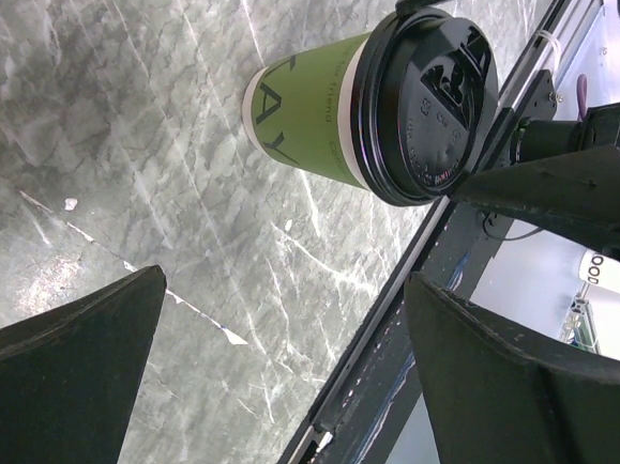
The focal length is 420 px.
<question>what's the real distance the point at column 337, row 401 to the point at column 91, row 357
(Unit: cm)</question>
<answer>32.2cm.</answer>
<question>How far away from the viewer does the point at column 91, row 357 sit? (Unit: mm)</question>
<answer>98mm.</answer>
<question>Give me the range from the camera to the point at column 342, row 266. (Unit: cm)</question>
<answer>35.0cm.</answer>
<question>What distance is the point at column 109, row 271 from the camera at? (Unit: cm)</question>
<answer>22.5cm.</answer>
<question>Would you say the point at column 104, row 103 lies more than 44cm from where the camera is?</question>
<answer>Nope.</answer>
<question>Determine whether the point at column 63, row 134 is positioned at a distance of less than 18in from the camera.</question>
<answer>Yep.</answer>
